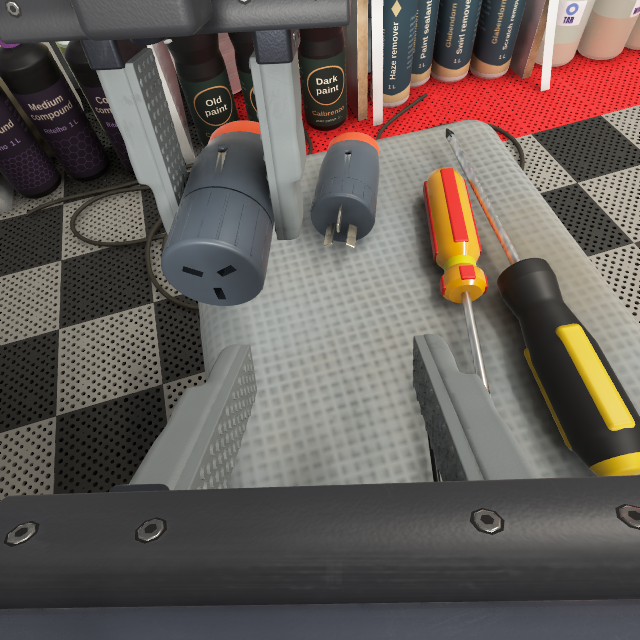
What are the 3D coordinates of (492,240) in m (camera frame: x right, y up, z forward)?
(0.112, 0.052, 0.291)

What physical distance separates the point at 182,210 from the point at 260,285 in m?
0.04

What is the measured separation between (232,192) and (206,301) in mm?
47

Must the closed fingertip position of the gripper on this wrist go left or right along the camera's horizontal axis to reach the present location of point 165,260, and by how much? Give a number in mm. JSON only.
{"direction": "left", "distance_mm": 64}

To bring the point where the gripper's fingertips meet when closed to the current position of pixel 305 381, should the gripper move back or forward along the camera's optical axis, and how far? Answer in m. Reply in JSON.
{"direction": "forward", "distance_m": 0.085}

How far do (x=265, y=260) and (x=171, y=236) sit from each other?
3.7cm

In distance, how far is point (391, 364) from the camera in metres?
0.25

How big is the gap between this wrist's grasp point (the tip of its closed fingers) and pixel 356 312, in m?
0.11

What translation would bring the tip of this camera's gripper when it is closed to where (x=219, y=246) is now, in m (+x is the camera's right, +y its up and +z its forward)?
(-0.041, 0.043, 0.001)

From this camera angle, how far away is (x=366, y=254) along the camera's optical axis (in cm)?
29.3

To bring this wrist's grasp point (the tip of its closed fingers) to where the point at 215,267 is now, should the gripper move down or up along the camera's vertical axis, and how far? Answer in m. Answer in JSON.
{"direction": "up", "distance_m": 0.036}

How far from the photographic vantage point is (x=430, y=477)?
0.705 ft

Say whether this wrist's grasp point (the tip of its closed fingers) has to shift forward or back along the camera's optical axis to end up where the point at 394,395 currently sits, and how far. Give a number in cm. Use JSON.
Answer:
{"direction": "forward", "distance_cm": 7.6}

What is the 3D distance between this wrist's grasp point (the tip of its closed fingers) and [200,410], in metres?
0.06

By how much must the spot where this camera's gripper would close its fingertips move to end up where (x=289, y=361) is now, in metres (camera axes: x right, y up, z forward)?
(-0.022, -0.008, 0.092)

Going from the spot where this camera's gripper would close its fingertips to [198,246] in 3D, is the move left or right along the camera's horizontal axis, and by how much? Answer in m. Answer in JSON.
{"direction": "left", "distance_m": 0.049}

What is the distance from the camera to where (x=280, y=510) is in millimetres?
70

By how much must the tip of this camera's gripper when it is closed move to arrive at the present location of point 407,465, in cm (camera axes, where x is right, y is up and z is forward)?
(3.8, -5.5, 5.6)

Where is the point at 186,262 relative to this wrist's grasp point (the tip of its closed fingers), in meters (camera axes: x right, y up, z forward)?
(-0.056, 0.038, 0.009)

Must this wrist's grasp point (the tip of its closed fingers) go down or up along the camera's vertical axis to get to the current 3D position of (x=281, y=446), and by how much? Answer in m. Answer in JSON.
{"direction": "down", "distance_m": 0.049}
